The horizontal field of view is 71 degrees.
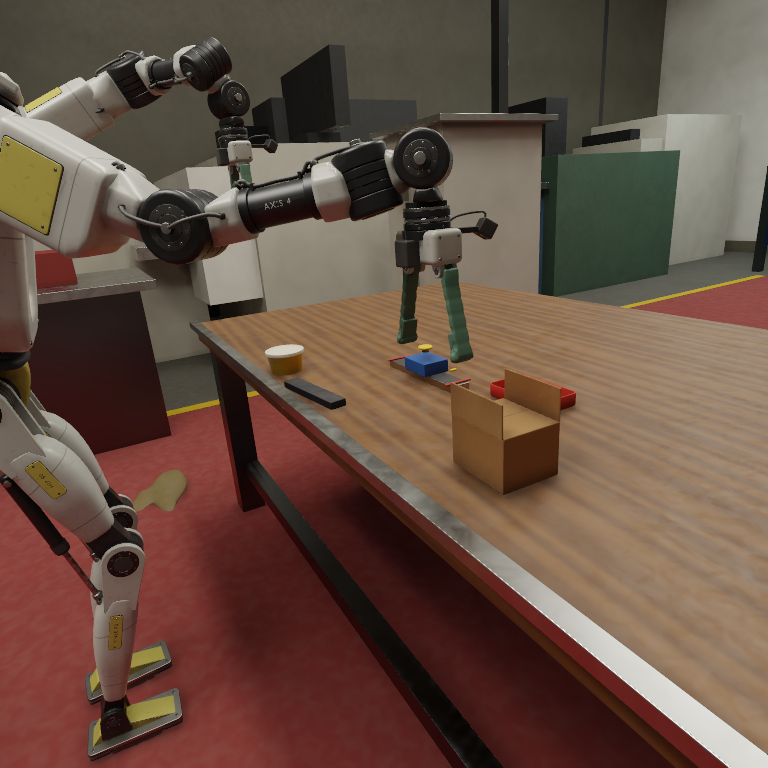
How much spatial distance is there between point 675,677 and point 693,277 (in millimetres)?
7843

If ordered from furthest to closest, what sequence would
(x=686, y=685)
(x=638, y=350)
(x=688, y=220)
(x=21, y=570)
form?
(x=688, y=220) > (x=21, y=570) > (x=638, y=350) > (x=686, y=685)

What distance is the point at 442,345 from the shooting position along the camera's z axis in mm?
1607

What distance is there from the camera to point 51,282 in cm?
289.7

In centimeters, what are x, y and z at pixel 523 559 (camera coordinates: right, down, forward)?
(17.1, 21.5, 65.5)

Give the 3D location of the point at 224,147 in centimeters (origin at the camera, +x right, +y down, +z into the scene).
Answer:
(-36.2, -53.6, 121.4)

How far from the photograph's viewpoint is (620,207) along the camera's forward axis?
262.90 inches

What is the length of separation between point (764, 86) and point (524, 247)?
7.45 m

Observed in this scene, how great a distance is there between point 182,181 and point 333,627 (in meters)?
3.79

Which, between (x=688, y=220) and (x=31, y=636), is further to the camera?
(x=688, y=220)

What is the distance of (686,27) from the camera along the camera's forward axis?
9.07 meters

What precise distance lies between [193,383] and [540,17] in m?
7.76

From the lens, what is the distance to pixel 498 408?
2.483 feet

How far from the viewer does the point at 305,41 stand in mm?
6532

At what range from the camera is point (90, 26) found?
17.981 ft

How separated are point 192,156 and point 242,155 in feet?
19.01

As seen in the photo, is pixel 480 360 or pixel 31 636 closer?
pixel 480 360

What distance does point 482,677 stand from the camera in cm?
148.2

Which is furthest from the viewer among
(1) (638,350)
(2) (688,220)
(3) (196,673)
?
(2) (688,220)

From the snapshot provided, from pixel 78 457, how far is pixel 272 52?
6.65m

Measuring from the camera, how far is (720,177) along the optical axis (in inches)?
327.48

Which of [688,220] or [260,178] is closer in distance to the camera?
[260,178]

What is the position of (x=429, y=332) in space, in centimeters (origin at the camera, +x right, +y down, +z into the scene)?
(15.0, -17.0, 177.0)
